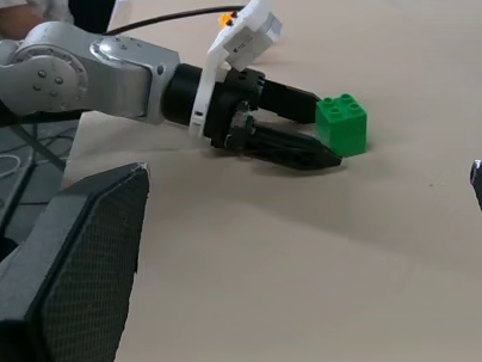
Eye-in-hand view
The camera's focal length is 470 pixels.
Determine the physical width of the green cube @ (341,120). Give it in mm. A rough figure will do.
38 mm

